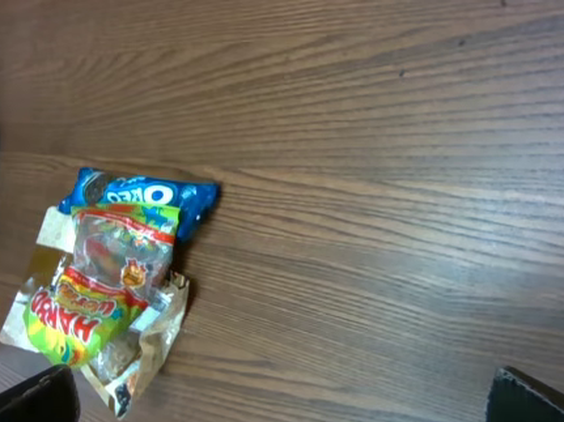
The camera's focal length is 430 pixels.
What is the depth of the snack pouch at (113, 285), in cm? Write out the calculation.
Actual span ≈ 7.9 cm
Endpoints: (70, 263), (147, 302)
Span in pixels = √((147 - 70)² + (302 - 263)²) = 86 px
Depth = focal length · actual span / span in pixels = 430 · 7.9 / 86 = 39.5 cm
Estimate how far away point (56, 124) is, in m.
0.535
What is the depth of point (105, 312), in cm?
36.0
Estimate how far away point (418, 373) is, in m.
0.309
